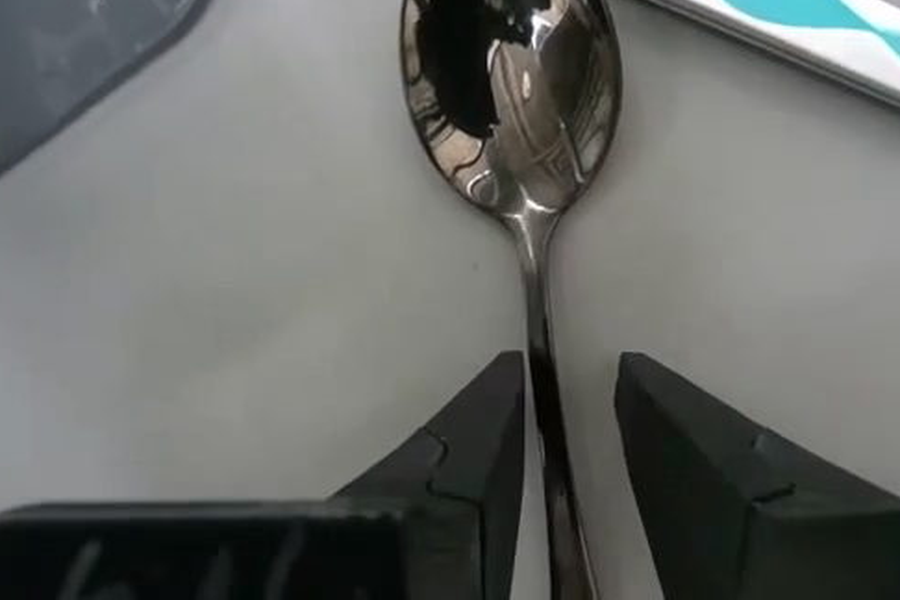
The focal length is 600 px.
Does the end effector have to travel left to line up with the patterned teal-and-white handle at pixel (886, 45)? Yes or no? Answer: no
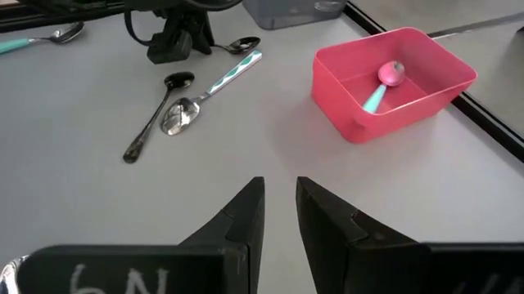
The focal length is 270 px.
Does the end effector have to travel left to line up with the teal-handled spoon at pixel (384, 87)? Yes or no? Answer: no
